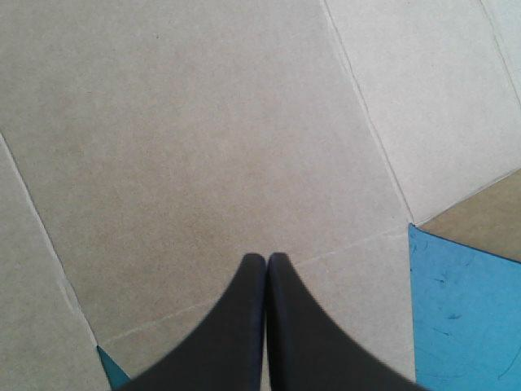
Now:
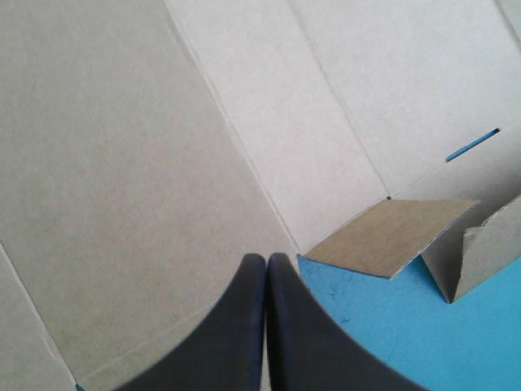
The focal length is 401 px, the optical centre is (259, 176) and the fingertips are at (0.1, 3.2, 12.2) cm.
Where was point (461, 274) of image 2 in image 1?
out of view
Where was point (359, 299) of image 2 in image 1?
[477, 291]
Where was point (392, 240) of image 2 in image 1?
out of view
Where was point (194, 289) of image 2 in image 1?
[258, 250]
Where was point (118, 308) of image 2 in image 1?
[158, 260]
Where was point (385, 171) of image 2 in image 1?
out of view
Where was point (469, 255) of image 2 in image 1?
out of view
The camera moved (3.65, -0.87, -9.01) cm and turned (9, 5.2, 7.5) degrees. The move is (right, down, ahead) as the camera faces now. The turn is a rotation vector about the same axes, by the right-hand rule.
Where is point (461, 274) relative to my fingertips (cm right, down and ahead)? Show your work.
Same point in image 1: out of view, so can't triangulate
Estimated depth ≈ 30.5 cm
Right of the camera ≈ 15.2 cm
Down from the camera ≈ 7.4 cm
Offset = (right, down, depth) − fingertips = (15.2, 7.4, 30.5) − (0.1, 3.2, 12.2) = (15.1, 4.2, 18.3) cm
Would the fingertips close on that exact spot? no
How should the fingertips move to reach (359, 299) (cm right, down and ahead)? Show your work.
Same point in image 1: (477, 291)
Lens distortion: small
Corrected for the turn = (477, 291) rotated by (-9, -5.2, -7.5) degrees = (459, 327)
Disparity in x = 459 − 359 = 100 px
Pixels from centre = 459 − 259 = 200 px
Depth = (focal length × move right − pixels from centre × move ahead) ÷ disparity = (401 × 3.65 − 200 × (-9.01)) ÷ 100 = (1463.65 − (-1802)) ÷ 100 = 3265.65 ÷ 100 = 32.7 cm
Right of the camera ≈ 8.0 cm
Down from the camera ≈ 9.9 cm
Offset = (right, down, depth) − fingertips = (8.0, 9.9, 32.7) − (0.1, 3.2, 12.2) = (7.9, 6.7, 20.5) cm
Would the fingertips close on that exact spot? no
